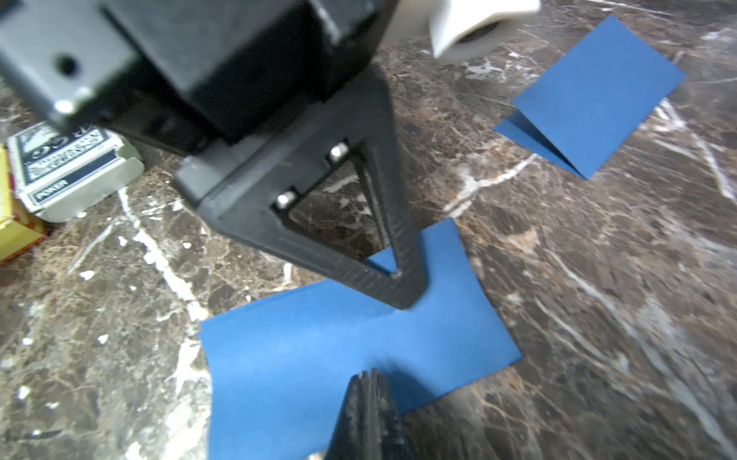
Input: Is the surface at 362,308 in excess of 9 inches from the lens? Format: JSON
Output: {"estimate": false}
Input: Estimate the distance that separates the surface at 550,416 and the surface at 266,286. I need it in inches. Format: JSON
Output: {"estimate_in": 5}
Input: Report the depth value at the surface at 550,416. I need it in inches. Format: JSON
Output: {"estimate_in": 4}
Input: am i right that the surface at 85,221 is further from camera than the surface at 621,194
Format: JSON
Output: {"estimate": true}
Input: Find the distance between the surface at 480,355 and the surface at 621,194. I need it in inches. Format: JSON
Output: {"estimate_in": 5}
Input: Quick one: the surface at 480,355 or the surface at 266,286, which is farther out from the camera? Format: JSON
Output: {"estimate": "surface at 266,286"}
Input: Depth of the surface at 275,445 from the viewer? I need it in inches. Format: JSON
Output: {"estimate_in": 4}
